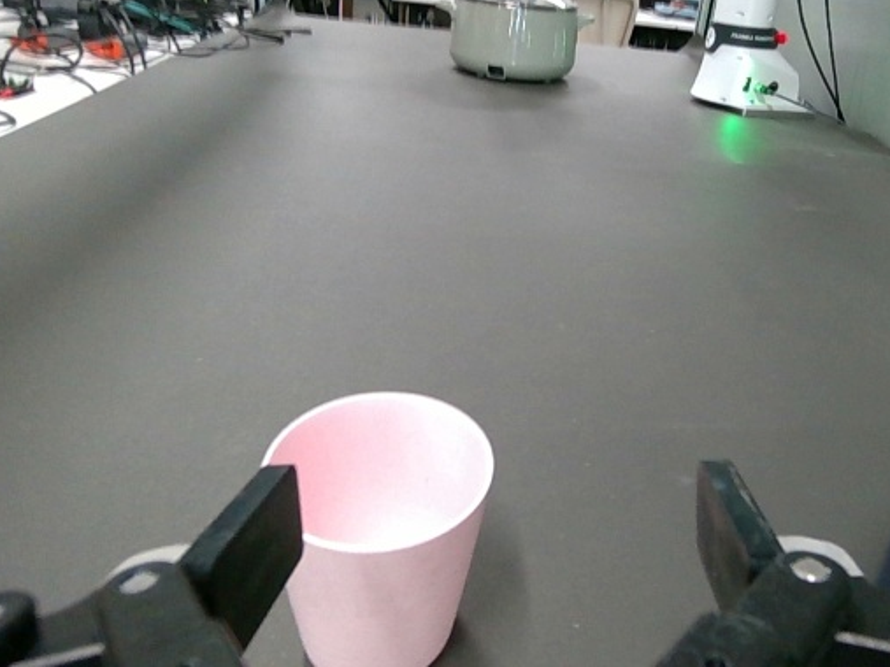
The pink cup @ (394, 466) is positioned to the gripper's left.
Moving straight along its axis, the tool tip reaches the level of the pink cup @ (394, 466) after 0.091 metres.
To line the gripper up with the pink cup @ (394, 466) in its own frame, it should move 0.048 metres left and 0.027 metres down.
